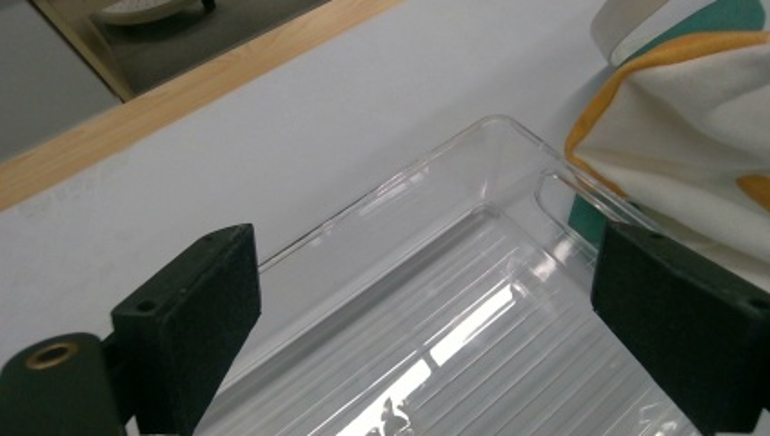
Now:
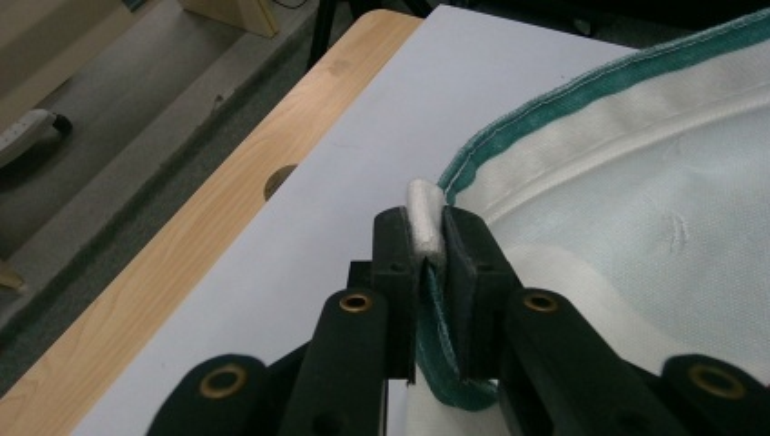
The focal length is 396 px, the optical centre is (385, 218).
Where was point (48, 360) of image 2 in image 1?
[248, 45]
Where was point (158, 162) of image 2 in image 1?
hidden
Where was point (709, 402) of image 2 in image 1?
on the gripper
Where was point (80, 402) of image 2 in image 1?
[271, 70]
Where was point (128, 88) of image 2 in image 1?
out of view
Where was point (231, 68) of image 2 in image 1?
out of view
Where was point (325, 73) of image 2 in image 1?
out of view
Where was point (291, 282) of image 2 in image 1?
[462, 19]
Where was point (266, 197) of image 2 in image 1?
out of view
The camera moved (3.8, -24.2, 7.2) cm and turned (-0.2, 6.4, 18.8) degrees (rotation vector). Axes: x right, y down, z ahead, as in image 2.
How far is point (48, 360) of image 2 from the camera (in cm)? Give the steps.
In image 1: (248, 45)
Lens distortion: small
With the camera's turn undone = (248, 45) rotated by (0.2, -6.4, -18.8) degrees = (144, 98)
Disparity in y = 98 - 360 = -262 px
Pixels from centre = 98 - 218 = -120 px
Depth = (focal length * move down - pixels from centre * move ahead) / disparity = (396 * (-24.2) - (-120) * 7.2) / (-262) = (-9583.2 - (-864)) / (-262) = -8719.2 / (-262) = 33.3 cm
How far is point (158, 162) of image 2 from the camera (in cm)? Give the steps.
In image 1: hidden, so can't triangulate
Estimated depth: about 128.3 cm
